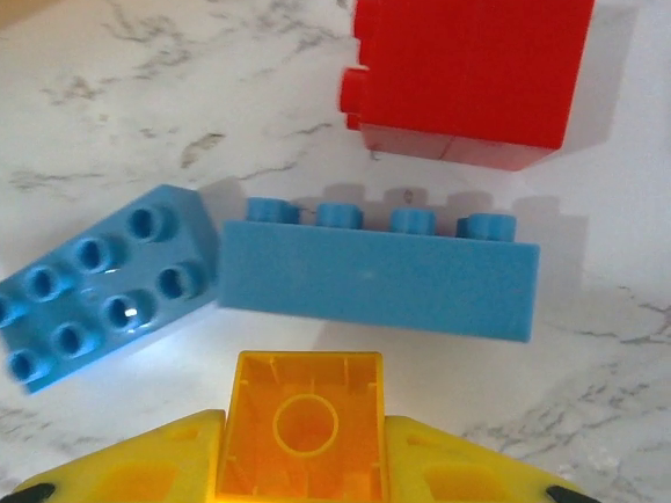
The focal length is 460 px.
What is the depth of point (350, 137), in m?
0.121
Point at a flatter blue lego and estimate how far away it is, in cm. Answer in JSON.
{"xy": [139, 271], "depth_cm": 11.2}
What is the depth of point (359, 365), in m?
0.097
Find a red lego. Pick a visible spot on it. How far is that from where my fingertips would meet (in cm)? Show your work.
Where the fingertips would meet: at (302, 440), depth: about 9.3 cm
Red lego: at (466, 75), depth: about 8.6 cm
Ahead = object depth - fingertip depth = 8.6 - 9.3 = -0.7 cm
Right of the fingertips: about 3.1 cm
Down from the fingertips: about -7.2 cm
Distance = sqrt(ahead^2 + right^2 + down^2) = sqrt((-0.7)^2 + 3.1^2 + (-7.2)^2) = 7.9 cm
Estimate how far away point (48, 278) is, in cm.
11.8
